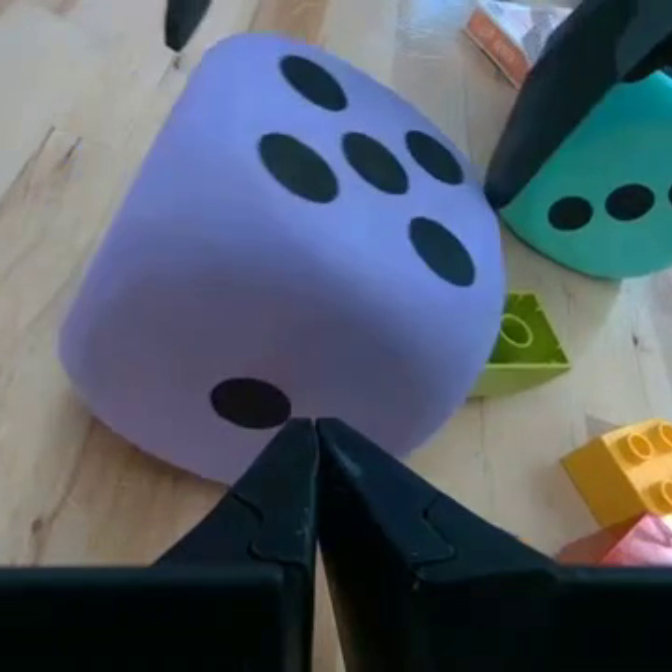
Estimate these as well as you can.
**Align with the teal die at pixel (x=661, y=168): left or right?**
Right

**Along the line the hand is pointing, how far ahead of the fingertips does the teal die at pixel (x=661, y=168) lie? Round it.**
0.14 m

